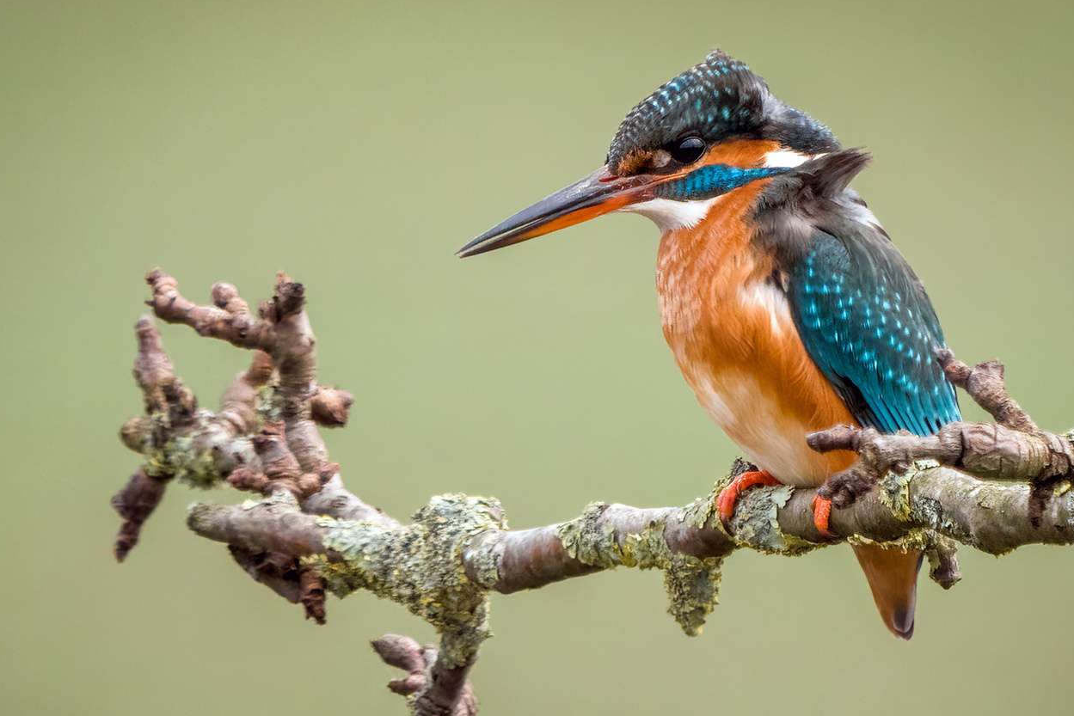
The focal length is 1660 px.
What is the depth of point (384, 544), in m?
0.356
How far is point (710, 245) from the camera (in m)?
0.339
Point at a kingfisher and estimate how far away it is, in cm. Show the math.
Pixel: (771, 286)
Opposite edges: (655, 94), (910, 634)
Size in the image = √((910 − 655)² + (634 − 94)²) = 597 px
True size ≈ 12.2 cm
Distance from the camera = focal length × true size / size in the image = 1660 × 12.2 / 597 = 33.9 cm
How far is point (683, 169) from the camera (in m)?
0.342
